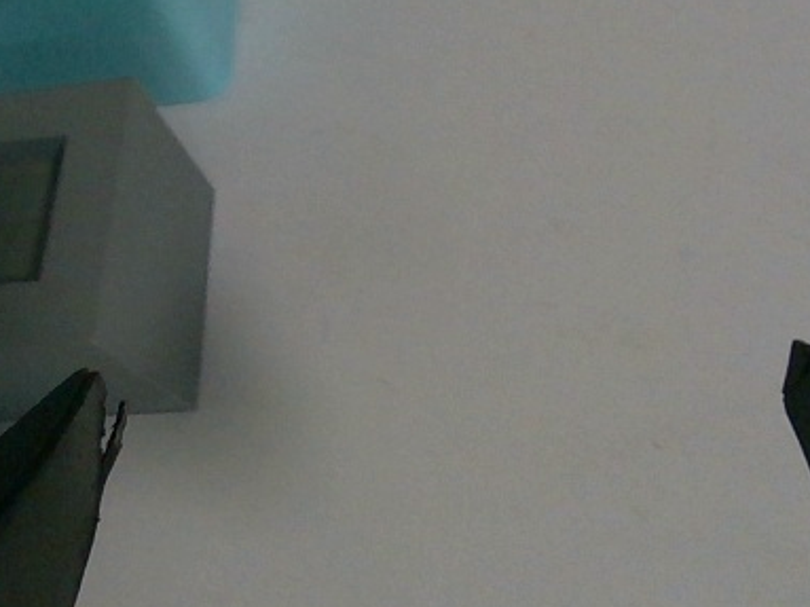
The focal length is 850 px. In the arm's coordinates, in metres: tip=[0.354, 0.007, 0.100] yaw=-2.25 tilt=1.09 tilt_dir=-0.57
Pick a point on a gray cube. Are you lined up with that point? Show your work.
Gray cube: at (30, 242)
Going straight down, the gripper lands at: (487, 579)
Gap right in the picture ≈ -0.131 m
Gap up in the picture ≈ 0.089 m
Picture right, in the arm's axes = (cos(yaw), sin(yaw)) = (cos(-2.25), sin(-2.25)) = (-0.628, -0.778)
Picture up, in the arm's axes = (-sin(yaw), cos(yaw)) = (0.778, -0.628)
Move = gap right * picture right + gap up * picture up = -0.131 * (-0.628, -0.778) + 0.089 * (0.778, -0.628) = (0.152, 0.046) m
Goal = tip + move = (0.354, 0.007) + (0.152, 0.046) = (0.506, 0.053) m
Length of the move = sqrt(0.152^2 + 0.046^2) = 0.159 m
Lined up (within 0.02 m)? 0.159 >= 0.02, so no
